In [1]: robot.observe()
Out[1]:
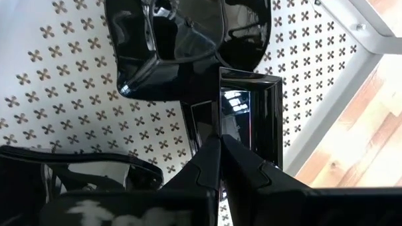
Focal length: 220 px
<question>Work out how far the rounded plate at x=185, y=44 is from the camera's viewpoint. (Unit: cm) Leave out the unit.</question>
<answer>12.6</answer>
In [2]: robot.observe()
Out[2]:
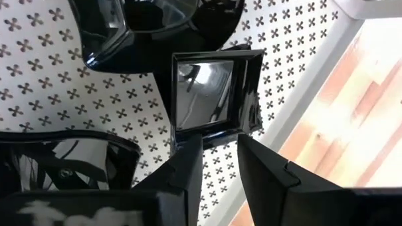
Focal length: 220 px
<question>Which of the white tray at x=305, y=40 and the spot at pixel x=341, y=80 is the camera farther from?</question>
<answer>spot at pixel x=341, y=80</answer>
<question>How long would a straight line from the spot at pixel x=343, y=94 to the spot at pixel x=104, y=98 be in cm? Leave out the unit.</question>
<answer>21.2</answer>
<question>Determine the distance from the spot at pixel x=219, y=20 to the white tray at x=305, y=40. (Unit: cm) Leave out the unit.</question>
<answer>8.9</answer>
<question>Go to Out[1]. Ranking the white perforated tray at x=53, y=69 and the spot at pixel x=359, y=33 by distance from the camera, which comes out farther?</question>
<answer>spot at pixel x=359, y=33</answer>
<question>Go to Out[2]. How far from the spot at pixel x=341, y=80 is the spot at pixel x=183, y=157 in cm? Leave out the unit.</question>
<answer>18.8</answer>
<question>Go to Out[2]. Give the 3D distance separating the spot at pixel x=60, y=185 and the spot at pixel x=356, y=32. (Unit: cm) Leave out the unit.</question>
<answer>25.5</answer>
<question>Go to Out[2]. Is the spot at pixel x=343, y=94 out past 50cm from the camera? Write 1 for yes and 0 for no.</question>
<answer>0</answer>
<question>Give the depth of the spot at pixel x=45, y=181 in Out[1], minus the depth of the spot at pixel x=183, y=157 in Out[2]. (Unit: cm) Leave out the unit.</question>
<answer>6.2</answer>
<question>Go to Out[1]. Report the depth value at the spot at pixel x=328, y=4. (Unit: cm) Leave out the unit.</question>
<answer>15.8</answer>
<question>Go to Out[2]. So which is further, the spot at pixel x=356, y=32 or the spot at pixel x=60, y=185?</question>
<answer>spot at pixel x=356, y=32</answer>
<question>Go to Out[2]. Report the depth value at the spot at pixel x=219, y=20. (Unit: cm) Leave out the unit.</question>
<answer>12.2</answer>
